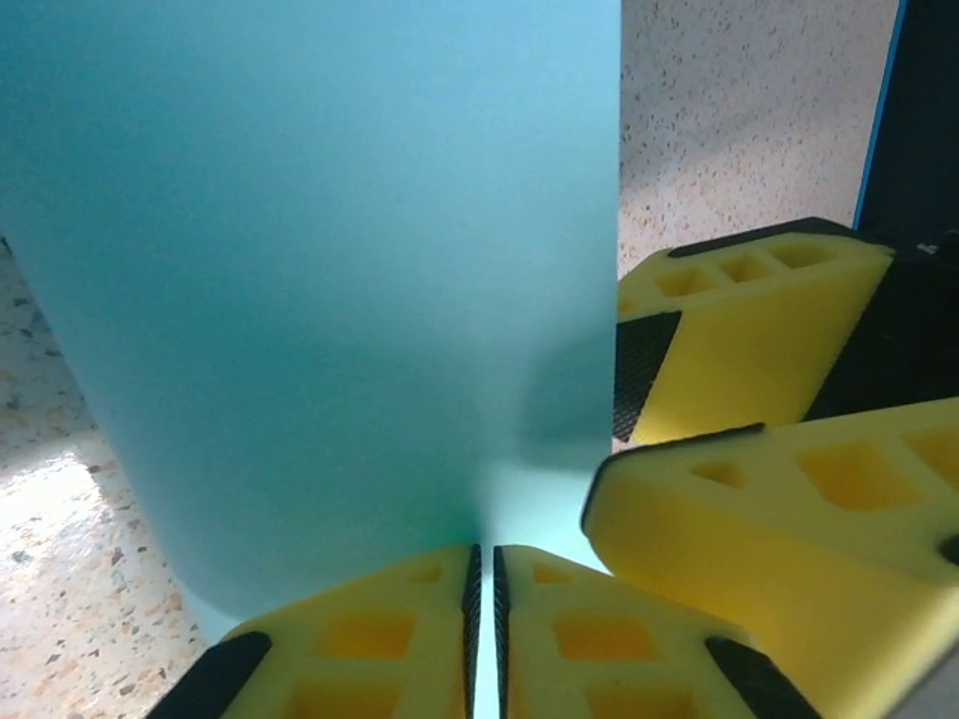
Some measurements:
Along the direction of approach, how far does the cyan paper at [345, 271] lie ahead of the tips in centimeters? 1.0cm
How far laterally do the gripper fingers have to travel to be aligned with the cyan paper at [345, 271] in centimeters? Left: 2.0cm
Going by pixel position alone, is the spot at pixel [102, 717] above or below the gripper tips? Below
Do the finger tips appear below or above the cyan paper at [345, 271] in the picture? Below
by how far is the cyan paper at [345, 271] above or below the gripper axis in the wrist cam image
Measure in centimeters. Up: 4.7cm
